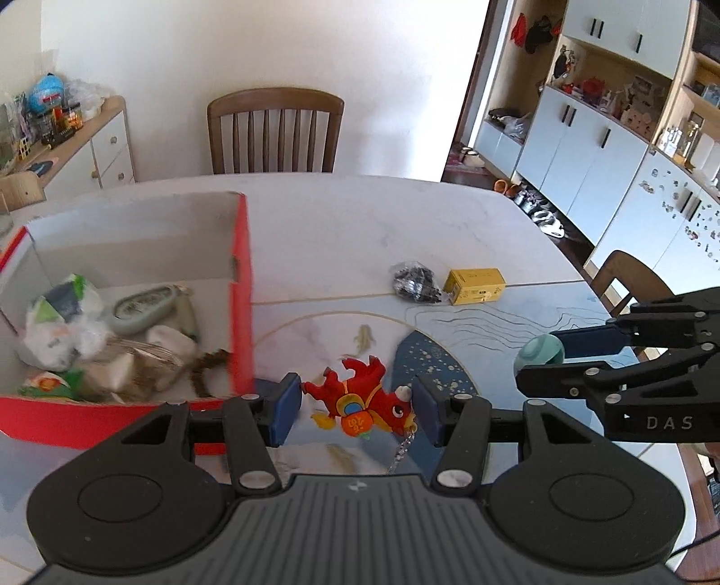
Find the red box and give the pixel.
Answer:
(241, 288)

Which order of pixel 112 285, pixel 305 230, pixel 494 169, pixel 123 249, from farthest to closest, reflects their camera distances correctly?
pixel 494 169 > pixel 305 230 > pixel 112 285 > pixel 123 249

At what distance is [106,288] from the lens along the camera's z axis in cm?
32.3

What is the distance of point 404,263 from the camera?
16.89 inches

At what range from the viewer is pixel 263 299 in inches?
13.94

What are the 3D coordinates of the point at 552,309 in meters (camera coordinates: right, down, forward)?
(0.276, 0.014, 0.417)

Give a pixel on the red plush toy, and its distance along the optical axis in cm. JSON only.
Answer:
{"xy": [360, 401], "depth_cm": 14.4}

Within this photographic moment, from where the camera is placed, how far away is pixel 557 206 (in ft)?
6.75

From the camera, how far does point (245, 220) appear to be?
0.981 feet

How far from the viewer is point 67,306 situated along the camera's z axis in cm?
25.8

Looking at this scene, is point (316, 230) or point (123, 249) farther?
point (316, 230)

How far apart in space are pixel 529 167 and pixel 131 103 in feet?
8.49

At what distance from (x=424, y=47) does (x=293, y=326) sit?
116.7 cm

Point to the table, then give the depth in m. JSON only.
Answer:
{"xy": [342, 234], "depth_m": 0.453}

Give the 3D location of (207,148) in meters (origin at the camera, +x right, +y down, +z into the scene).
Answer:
(-0.542, -0.550, 1.054)

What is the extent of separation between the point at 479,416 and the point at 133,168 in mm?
1368

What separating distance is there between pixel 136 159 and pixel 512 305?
1.28 meters

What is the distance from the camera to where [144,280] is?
1.095 ft

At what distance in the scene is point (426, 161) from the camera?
4.423 feet

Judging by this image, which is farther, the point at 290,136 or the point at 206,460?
the point at 290,136

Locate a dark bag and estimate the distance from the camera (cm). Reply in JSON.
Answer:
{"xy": [416, 281], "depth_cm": 37.4}
